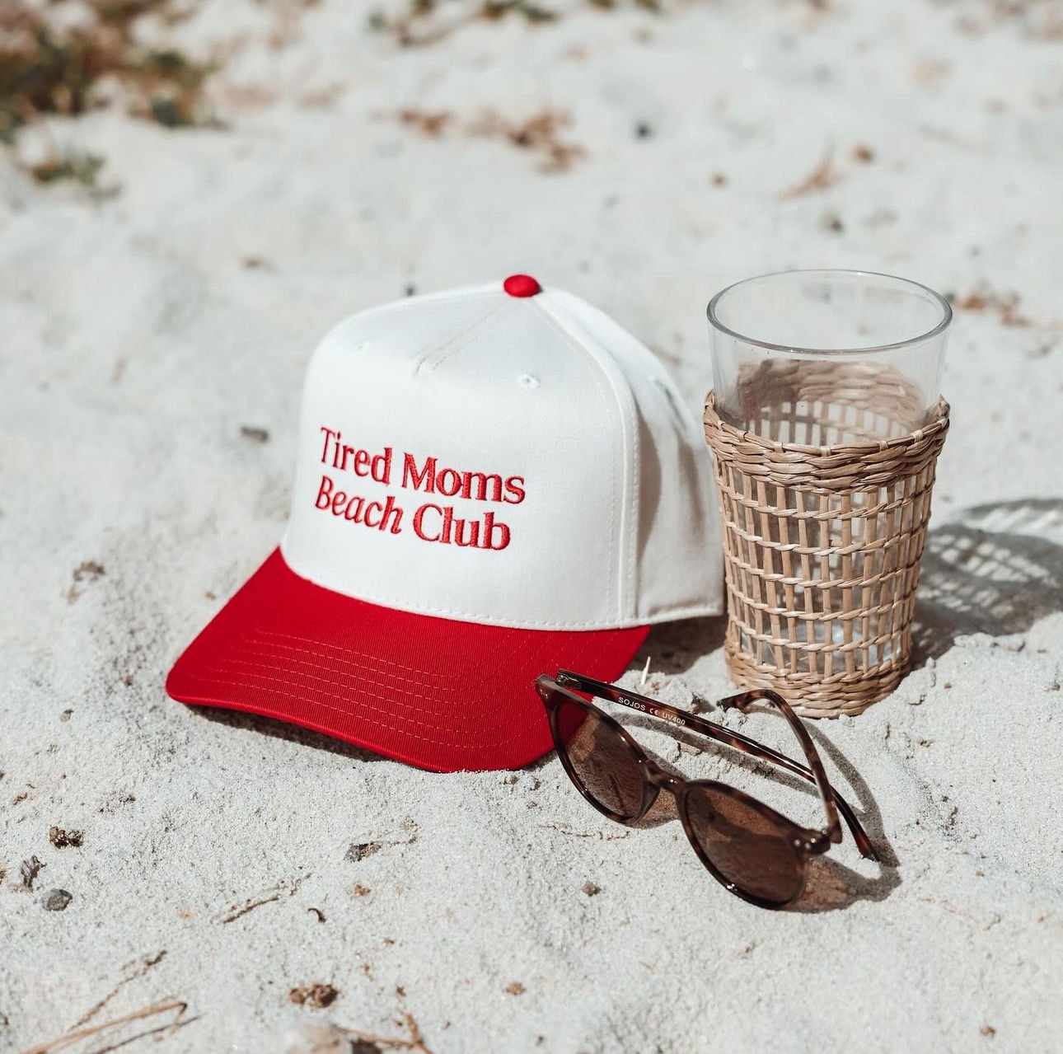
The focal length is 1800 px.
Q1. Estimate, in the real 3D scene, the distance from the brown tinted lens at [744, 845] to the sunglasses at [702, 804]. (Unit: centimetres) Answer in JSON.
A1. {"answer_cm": 2.0}

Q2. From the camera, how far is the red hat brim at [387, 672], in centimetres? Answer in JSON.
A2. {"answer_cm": 66.3}

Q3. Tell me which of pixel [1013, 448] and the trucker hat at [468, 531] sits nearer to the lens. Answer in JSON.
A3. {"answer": "trucker hat at [468, 531]"}

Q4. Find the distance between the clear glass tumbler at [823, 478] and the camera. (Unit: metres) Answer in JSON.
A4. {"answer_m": 0.610}

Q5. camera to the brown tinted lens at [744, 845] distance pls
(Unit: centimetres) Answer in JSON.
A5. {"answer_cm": 59.1}

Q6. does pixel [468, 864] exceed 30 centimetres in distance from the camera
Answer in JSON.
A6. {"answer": true}

